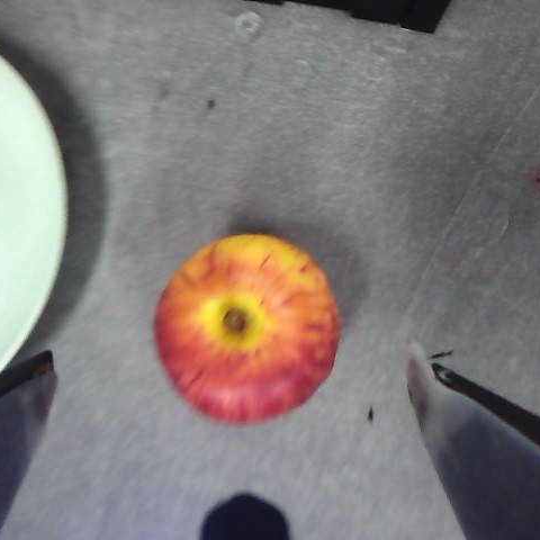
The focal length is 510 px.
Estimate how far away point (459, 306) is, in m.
0.235
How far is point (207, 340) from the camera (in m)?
0.174
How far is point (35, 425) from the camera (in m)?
0.116
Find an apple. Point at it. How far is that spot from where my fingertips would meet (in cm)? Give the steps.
Where the fingertips would meet: pixel (236, 366), depth ≈ 13.4 cm
Apple: pixel (246, 326), depth ≈ 17.4 cm
Ahead = object depth - fingertip depth = 17.4 - 13.4 = 4.0 cm
Right of the fingertips ≈ 0.3 cm
Down from the fingertips ≈ -0.6 cm
Total distance = sqrt(ahead^2 + right^2 + down^2) = sqrt(4.0^2 + 0.3^2 + (-0.6)^2) = 4.1 cm
